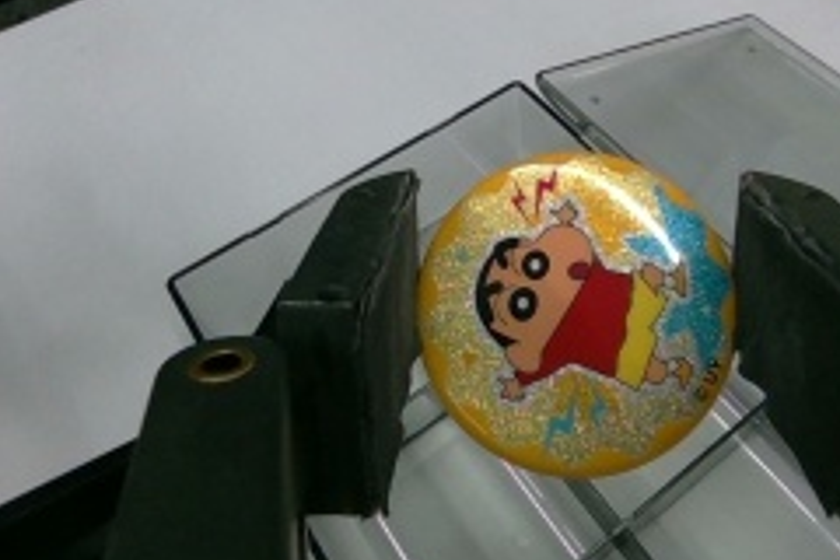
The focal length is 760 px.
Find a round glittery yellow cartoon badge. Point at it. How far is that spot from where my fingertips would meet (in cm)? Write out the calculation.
Where the fingertips would meet: at (570, 225), depth ≈ 11.2 cm
Round glittery yellow cartoon badge: at (575, 281), depth ≈ 8.6 cm
Ahead = object depth - fingertip depth = 8.6 - 11.2 = -2.6 cm
Right of the fingertips ≈ -0.1 cm
Down from the fingertips ≈ 0.5 cm
Total distance = √(ahead² + right² + down²) = √((-2.6)² + (-0.1)² + 0.5²) = 2.6 cm
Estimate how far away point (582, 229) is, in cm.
8.8
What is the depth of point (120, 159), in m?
0.294
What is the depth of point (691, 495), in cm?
20.8
